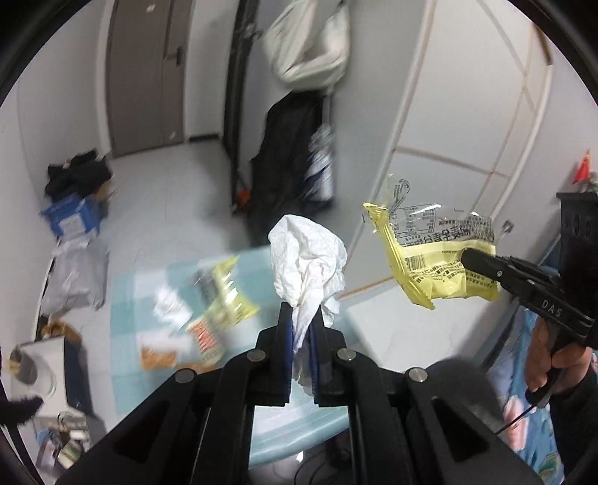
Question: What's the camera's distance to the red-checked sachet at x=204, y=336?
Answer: 34.0 cm

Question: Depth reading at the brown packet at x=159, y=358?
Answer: 29.9 cm

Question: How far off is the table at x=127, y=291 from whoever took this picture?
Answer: 36.4 cm

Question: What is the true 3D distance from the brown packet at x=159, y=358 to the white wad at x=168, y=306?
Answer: 9.2 cm

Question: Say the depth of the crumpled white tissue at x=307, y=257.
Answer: 12.9 cm

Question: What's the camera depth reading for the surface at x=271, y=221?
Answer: 65.9 cm

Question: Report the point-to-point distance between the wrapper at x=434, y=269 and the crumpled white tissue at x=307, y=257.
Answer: 9.3 cm

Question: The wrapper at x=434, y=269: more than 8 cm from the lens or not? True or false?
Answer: true

